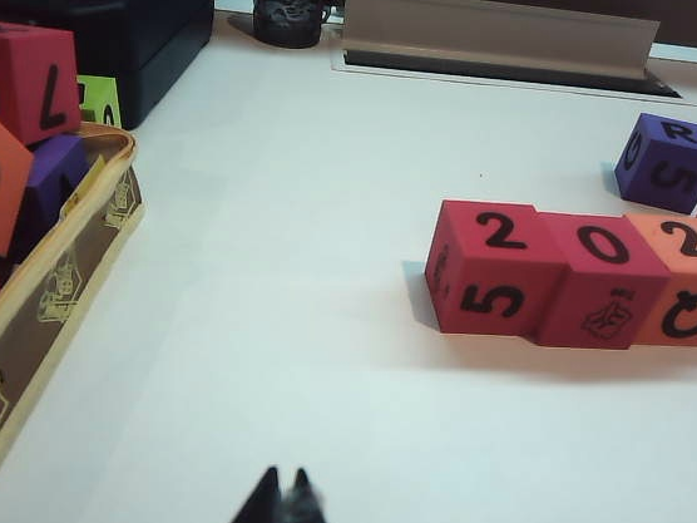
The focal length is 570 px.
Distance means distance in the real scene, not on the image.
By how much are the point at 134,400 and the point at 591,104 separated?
528 millimetres

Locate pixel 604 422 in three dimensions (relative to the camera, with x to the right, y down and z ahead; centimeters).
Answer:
(11.8, 7.4, 26.4)

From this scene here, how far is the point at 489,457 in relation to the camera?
9.51 inches

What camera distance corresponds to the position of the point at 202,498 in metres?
0.212

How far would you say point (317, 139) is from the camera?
1.473 feet

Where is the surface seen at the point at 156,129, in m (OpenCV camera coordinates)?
(-0.145, -0.099, 0.429)

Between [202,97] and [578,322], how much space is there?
0.353m

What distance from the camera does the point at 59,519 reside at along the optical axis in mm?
199

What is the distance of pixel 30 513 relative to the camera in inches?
7.84

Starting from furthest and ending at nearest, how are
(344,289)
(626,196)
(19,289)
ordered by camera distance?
(626,196)
(344,289)
(19,289)

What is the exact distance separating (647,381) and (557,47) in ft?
1.661

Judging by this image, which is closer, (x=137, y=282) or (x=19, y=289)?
(x=19, y=289)

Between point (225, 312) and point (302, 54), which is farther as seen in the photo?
point (302, 54)

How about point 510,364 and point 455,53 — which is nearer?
point 510,364

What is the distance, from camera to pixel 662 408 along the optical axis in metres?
0.275

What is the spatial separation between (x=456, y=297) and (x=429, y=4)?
47.4cm

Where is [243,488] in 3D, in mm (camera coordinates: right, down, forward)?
(-40, 86, 216)

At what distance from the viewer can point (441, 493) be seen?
22.5 centimetres

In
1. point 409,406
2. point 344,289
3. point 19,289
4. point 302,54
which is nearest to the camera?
point 19,289

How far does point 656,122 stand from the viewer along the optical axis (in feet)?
1.410

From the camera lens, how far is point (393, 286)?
32.1 centimetres

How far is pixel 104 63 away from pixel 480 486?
1.134 ft

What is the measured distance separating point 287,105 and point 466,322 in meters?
0.282
